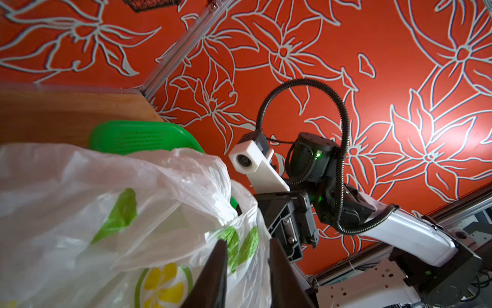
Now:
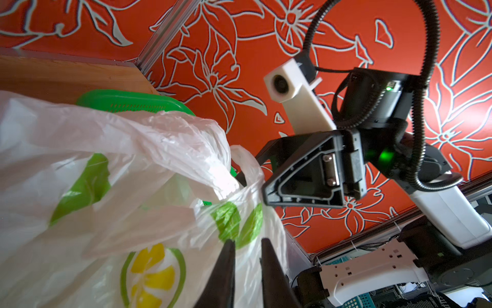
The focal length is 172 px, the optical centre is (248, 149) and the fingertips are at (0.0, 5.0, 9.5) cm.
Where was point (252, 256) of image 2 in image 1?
[249, 271]
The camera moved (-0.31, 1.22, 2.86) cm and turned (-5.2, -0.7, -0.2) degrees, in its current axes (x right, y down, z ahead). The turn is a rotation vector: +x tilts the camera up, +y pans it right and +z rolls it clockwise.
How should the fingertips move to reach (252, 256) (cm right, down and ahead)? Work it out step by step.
In image 1: (249, 271)
Lens distortion: small
Corrected for the turn = (249, 271) rotated by (5.2, 0.7, 0.2) degrees = (251, 249)
Parallax in y = 249 - 256 = -7 px, too small to triangulate
Depth ~ 13.9 cm
Right of the camera ~ 0.3 cm
Down from the camera ~ 8.1 cm
From the fingertips = (right, down, depth) - fingertips = (0.3, 8.1, 13.9) - (0.0, 5.0, 9.5) = (0.3, 3.1, 4.4) cm
If I closed now, would that point be between the fingertips? no
